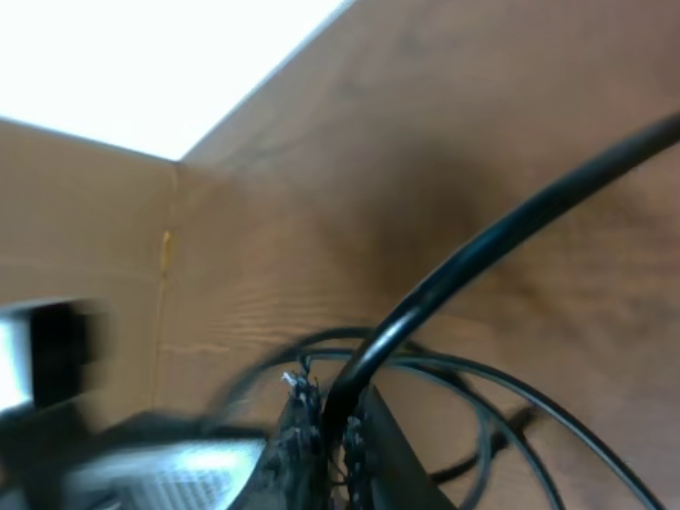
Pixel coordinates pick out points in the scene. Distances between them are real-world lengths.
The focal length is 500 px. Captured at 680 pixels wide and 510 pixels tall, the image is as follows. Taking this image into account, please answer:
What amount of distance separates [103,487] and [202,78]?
1.930 feet

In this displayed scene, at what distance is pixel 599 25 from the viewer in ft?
0.944

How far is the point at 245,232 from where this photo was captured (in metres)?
0.626

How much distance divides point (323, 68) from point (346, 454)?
0.516m

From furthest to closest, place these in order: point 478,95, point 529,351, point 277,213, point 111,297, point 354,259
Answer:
point 111,297 → point 277,213 → point 354,259 → point 478,95 → point 529,351

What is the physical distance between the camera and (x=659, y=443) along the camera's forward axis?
233mm

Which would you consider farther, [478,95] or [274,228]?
[274,228]

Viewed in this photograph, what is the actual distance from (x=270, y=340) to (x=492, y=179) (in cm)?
30.3

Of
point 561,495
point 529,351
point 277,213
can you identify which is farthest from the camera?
point 277,213

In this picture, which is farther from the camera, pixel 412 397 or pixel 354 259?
pixel 354 259

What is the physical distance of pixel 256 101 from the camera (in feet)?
2.177

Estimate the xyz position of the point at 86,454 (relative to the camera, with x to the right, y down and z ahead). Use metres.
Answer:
(-0.096, 0.076, 0.186)

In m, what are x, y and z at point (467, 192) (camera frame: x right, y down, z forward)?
(0.088, -0.044, 0.348)

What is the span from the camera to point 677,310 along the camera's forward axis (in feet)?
0.773

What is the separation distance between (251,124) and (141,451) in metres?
0.542

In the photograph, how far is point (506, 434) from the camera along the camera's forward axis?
0.296m

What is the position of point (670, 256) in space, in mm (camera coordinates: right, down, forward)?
(158, 1, 242)

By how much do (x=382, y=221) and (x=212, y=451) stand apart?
0.267m

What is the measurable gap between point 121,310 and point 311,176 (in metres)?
0.480

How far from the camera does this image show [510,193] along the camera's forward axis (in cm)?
32.0

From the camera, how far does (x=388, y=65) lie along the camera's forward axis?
443 millimetres

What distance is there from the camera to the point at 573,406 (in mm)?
268

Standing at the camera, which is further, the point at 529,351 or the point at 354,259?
the point at 354,259
